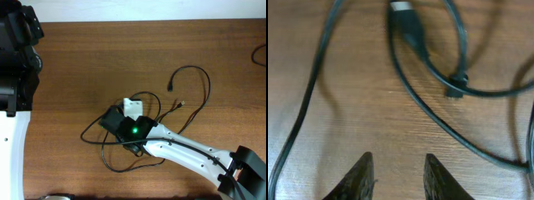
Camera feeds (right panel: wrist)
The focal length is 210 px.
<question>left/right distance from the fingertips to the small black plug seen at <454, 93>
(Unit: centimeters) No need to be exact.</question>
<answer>Right by 5 centimeters</answer>
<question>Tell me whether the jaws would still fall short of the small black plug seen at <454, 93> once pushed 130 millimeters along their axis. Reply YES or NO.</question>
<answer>NO</answer>
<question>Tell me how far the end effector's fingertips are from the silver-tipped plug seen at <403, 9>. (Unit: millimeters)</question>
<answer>Around 129 millimeters</answer>
